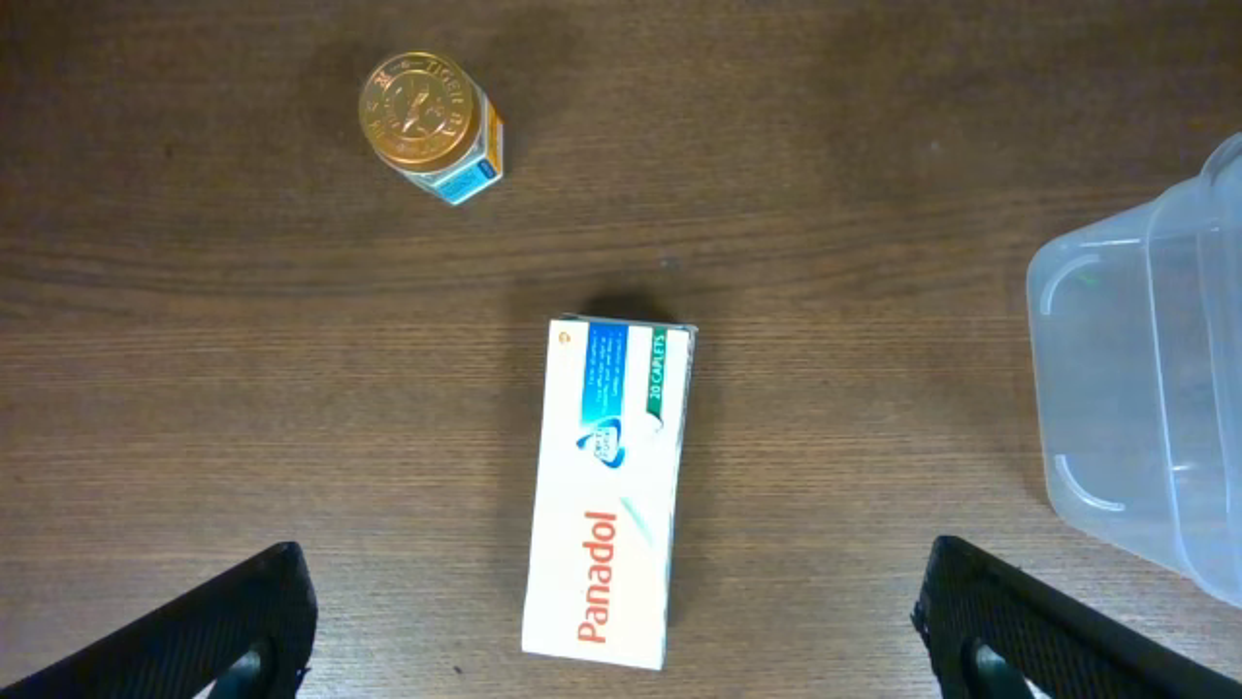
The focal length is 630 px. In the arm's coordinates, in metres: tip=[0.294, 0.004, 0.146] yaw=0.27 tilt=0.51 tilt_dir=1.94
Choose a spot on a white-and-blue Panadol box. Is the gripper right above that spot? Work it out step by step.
White-and-blue Panadol box: pixel (618, 360)
Where the gripper would land: (640, 468)
Error right in the picture ≈ -0.007 m
Error up in the picture ≈ 0.037 m
Picture right, in the arm's axes = (cos(yaw), sin(yaw)) = (cos(0.27), sin(0.27)) = (0.964, 0.267)
Picture up, in the arm's axes = (-sin(yaw), cos(yaw)) = (-0.267, 0.964)
Move = error right · picture right + error up · picture up = -0.007 · (0.964, 0.267) + 0.037 · (-0.267, 0.964) = (-0.017, 0.034) m
New position = tip + move = (0.294, 0.004) + (-0.017, 0.034) = (0.277, 0.038) m
Distance to move = √((-0.017)² + 0.034²) = 0.038 m
Lined up (within 0.02 m)? 0.038 ≥ 0.02, so no
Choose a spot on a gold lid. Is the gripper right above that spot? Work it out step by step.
Gold lid: pixel (416, 105)
Where the gripper would land: (640, 468)
Error right in the picture ≈ -0.073 m
Error up in the picture ≈ 0.121 m
Picture right, in the arm's axes = (cos(yaw), sin(yaw)) = (cos(0.27), sin(0.27)) = (0.964, 0.267)
Picture up, in the arm's axes = (-sin(yaw), cos(yaw)) = (-0.267, 0.964)
Move = error right · picture right + error up · picture up = -0.073 · (0.964, 0.267) + 0.121 · (-0.267, 0.964) = (-0.103, 0.097) m
New position = tip + move = (0.294, 0.004) + (-0.103, 0.097) = (0.191, 0.101) m
Distance to move = √((-0.103)² + 0.097²) = 0.141 m
Lined up (within 0.02 m)? 0.141 ≥ 0.02, so no
